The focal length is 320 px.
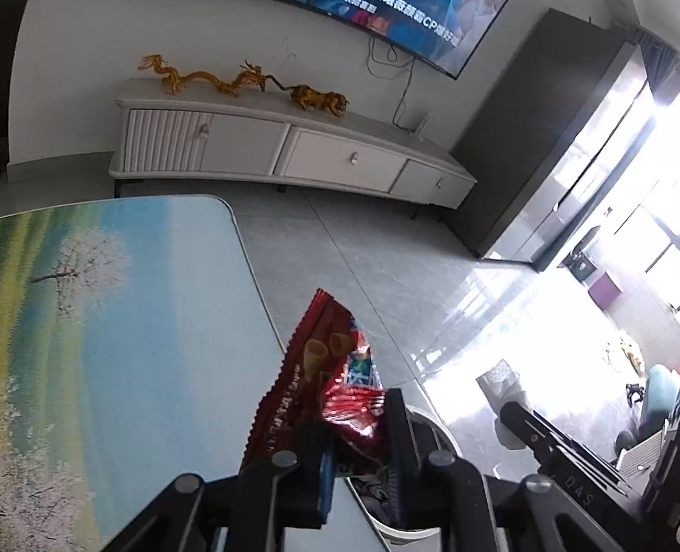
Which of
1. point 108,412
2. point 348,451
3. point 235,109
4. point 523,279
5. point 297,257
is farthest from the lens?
point 523,279

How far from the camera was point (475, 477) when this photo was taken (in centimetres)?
6.4

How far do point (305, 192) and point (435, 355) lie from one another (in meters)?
0.966

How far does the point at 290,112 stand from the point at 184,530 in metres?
1.241

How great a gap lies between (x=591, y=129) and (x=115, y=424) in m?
2.091

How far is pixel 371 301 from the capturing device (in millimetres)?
1152

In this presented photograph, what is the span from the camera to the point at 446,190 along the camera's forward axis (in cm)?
171.8

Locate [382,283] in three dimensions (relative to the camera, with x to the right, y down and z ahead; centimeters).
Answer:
(16.5, 2.8, 125.7)

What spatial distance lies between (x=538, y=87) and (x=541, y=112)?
18.0 centimetres

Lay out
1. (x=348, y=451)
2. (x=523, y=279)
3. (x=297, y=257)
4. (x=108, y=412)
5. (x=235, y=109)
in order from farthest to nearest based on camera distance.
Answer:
(x=523, y=279)
(x=297, y=257)
(x=235, y=109)
(x=108, y=412)
(x=348, y=451)

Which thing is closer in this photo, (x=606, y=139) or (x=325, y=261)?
(x=325, y=261)

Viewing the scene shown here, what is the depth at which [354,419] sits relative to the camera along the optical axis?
10.0 cm

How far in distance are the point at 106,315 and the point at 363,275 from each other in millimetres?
1050

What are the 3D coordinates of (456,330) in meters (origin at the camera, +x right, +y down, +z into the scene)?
(0.479, 0.220, 1.243)

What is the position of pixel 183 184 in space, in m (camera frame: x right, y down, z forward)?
(-0.655, -0.396, 1.191)

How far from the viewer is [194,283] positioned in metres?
0.307

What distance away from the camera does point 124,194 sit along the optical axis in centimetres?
99.3

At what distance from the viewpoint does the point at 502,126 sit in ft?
5.270

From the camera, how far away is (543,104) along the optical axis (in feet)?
4.449

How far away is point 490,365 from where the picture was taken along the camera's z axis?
1.174 meters

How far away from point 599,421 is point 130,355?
2.089 metres

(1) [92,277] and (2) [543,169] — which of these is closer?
(1) [92,277]

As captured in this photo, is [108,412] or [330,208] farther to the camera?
[330,208]
